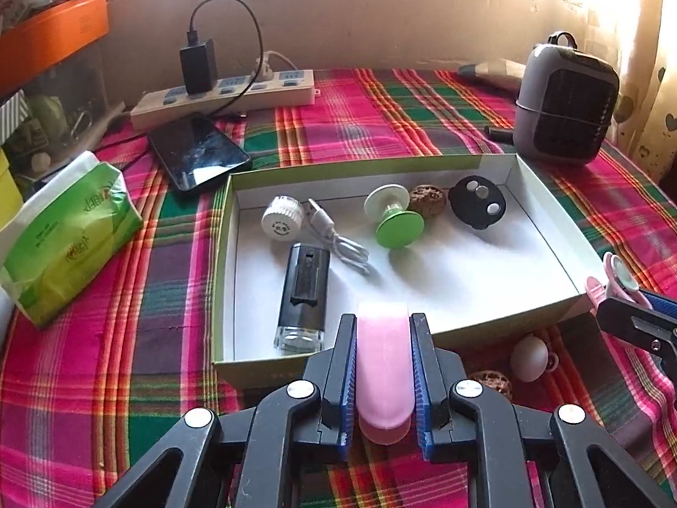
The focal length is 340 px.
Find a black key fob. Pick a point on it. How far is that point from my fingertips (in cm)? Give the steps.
Where the fingertips would meet: pixel (381, 326), depth ≈ 13.1 cm
Black key fob: pixel (477, 202), depth ≈ 24.8 cm
Forward = object depth - fingertip depth = 24.8 - 13.1 = 11.7 cm
Right of the fingertips ≈ 7.3 cm
Down from the fingertips ≈ -6.2 cm
Straight-line distance = √(forward² + right² + down²) = √(11.7² + 7.3² + (-6.2)²) = 15.1 cm
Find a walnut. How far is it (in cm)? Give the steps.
Pixel: (426, 198)
Edges: (409, 198), (445, 205)
Apparent size = √((445 - 409)² + (205 - 198)²) = 37 px
Physical size ≈ 2.7 cm
Distance = focal length · physical size / apparent size = 340 · 2.7 / 37 = 24.8 cm
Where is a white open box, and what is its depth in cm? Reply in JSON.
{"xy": [556, 206], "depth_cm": 23.5}
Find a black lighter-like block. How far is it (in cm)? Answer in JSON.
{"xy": [304, 290], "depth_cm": 17.6}
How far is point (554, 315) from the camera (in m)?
0.185
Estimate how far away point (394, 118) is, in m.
0.381
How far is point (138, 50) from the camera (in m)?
0.376
